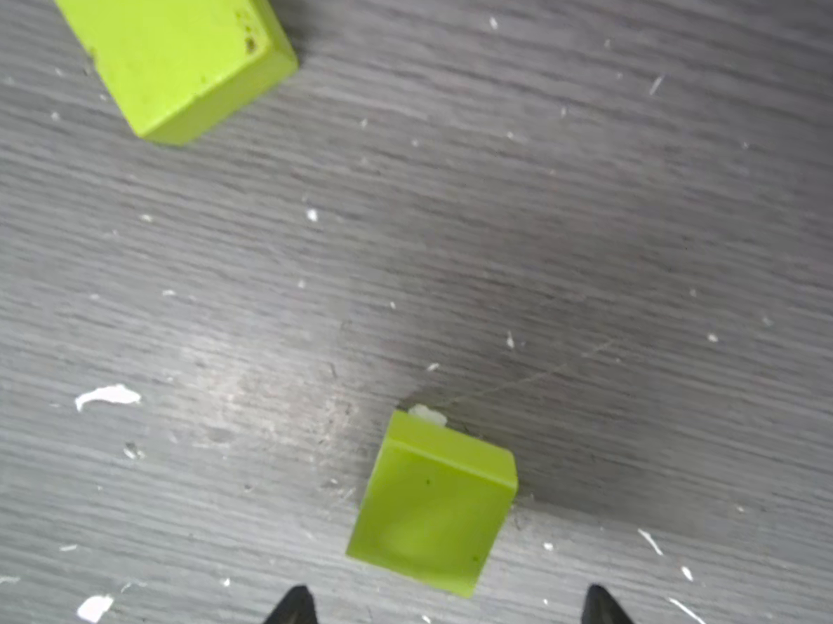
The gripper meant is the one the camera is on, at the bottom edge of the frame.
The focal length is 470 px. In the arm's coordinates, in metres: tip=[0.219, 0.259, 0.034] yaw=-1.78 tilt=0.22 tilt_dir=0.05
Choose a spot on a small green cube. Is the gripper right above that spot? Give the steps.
Small green cube: pixel (434, 503)
Going straight down, the gripper lands at: (463, 599)
Error right in the image ~ -0.007 m
Error up in the image ~ 0.021 m
Image right, in the arm's axes = (cos(yaw), sin(yaw)) = (cos(-1.78), sin(-1.78)) = (-0.208, -0.978)
Image up, in the arm's axes = (-sin(yaw), cos(yaw)) = (0.978, -0.208)
Move = error right * image right + error up * image up = -0.007 * (-0.208, -0.978) + 0.021 * (0.978, -0.208) = (0.022, 0.002) m
Goal = tip + move = (0.219, 0.259) + (0.022, 0.002) = (0.241, 0.261) m
Length of the move = sqrt(0.022**2 + 0.002**2) = 0.022 m
Lined up (within 0.02 m)? 0.022 >= 0.02, so no
